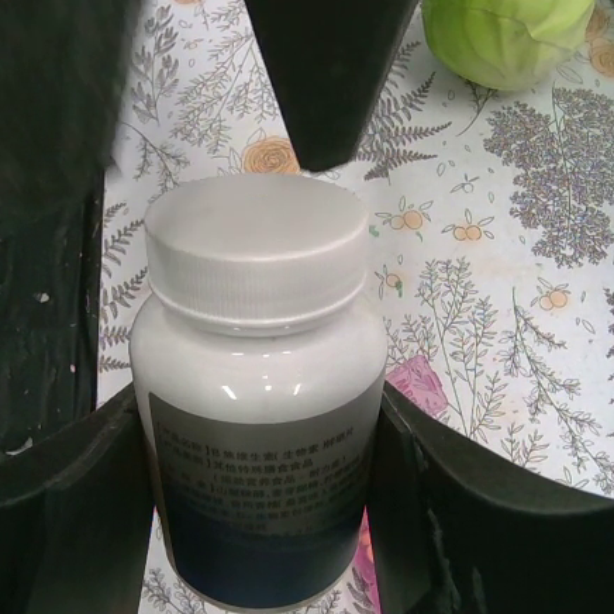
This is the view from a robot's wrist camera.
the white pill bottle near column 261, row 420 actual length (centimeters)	9.1
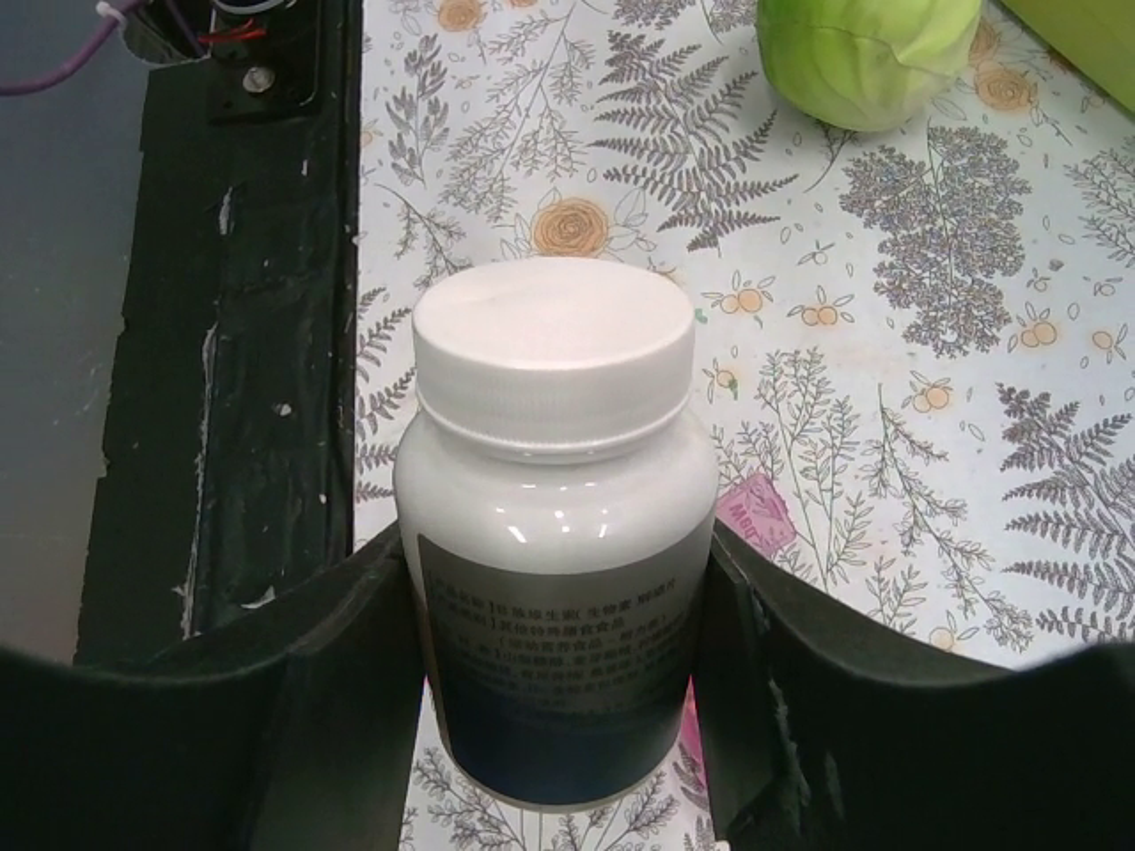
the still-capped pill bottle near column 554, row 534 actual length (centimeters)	9.1
